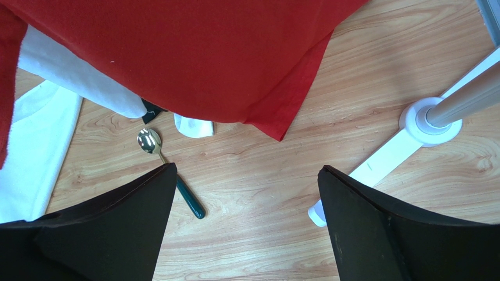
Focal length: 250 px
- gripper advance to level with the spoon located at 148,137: 0.195 m
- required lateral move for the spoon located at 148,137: Left
